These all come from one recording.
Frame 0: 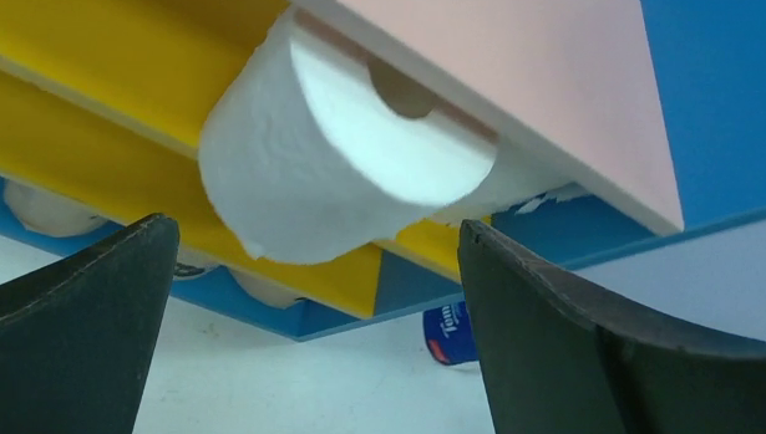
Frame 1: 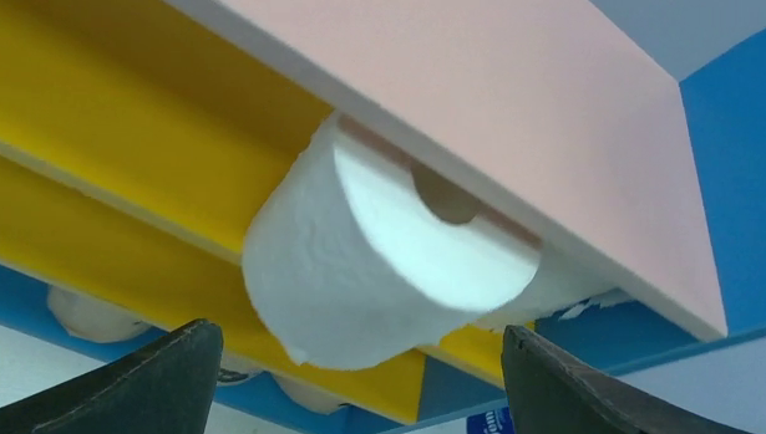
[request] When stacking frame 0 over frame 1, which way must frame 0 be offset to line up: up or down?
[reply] Down.
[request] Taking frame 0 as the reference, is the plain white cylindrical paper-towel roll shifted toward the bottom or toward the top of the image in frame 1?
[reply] Toward the bottom.
